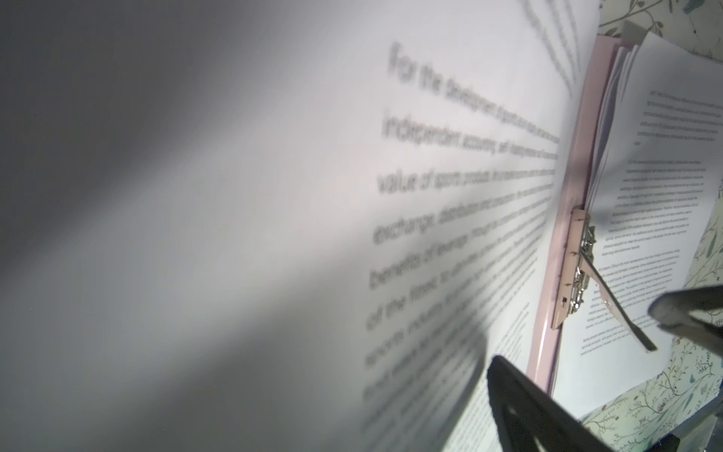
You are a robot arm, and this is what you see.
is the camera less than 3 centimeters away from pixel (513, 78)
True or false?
False.

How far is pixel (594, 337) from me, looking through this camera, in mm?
243 millimeters, roughly.

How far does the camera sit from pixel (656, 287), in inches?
Estimated at 10.6 inches.

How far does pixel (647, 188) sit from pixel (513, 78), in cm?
Looks like 25.9 centimeters.

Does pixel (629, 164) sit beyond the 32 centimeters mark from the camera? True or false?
False.

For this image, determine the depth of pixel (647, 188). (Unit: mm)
220 millimeters, roughly.

